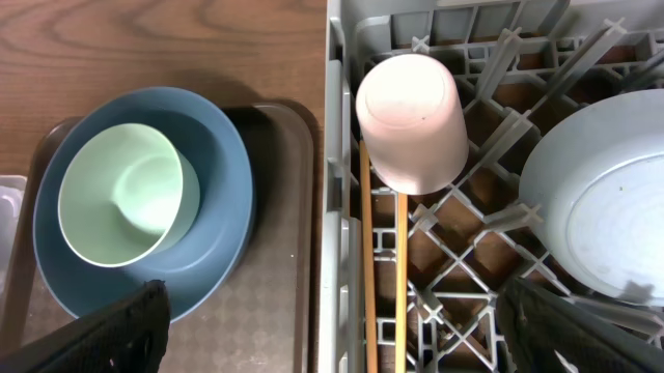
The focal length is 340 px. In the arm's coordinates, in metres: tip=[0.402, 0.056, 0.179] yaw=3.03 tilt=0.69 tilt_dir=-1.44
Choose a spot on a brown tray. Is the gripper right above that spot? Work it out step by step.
Brown tray: pixel (243, 335)
Going straight down, the gripper lands at: (372, 283)
Offset right in the picture ≈ -0.111 m
Offset up in the picture ≈ -0.045 m
Picture right, in the arm's axes = (cos(yaw), sin(yaw)) = (cos(3.03), sin(3.03)) = (-0.994, 0.111)
Picture up, in the arm's axes = (-sin(yaw), cos(yaw)) = (-0.111, -0.994)
Move = offset right · picture right + offset up · picture up = -0.111 · (-0.994, 0.111) + (-0.045) · (-0.111, -0.994) = (0.115, 0.032) m
Goal = tip + move = (0.402, 0.056) + (0.115, 0.032) = (0.517, 0.088) m
Length of the move = √(0.115² + 0.032²) = 0.119 m
Lined up (within 0.02 m)? 0.119 ≥ 0.02, so no
